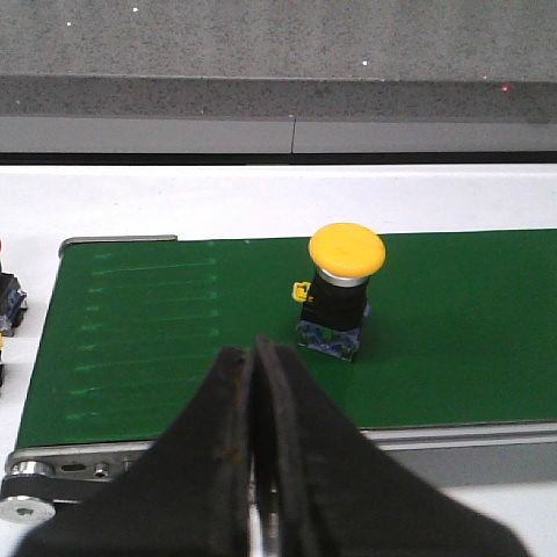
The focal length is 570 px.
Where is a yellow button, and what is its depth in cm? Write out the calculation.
Position in the image: (347, 250)
Edges: (309, 250), (384, 250)
Size in the image = 384 - 309 = 75 px
Physical size ~ 3.9 cm
Distance from the camera = focal length * physical size / size in the image = 570 * 3.9 / 75 = 29.6 cm
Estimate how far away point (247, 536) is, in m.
0.073
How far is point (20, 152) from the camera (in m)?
0.566
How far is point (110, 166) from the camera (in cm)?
56.9
